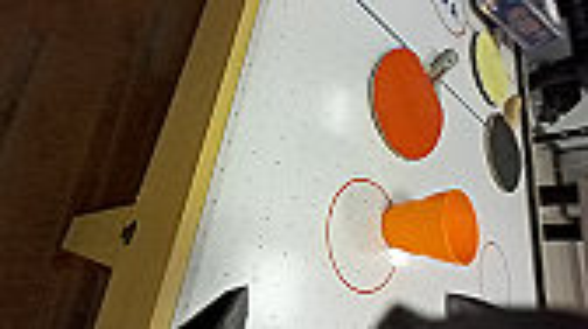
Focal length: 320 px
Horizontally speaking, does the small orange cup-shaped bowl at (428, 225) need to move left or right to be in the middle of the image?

Left.

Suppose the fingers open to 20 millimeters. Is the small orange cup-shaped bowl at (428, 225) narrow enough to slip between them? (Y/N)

N.

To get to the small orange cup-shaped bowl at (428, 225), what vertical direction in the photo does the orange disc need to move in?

Down.

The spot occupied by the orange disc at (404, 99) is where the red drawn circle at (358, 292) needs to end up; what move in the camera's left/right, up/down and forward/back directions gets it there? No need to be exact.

84 millimeters right, 225 millimeters up, 103 millimeters forward.

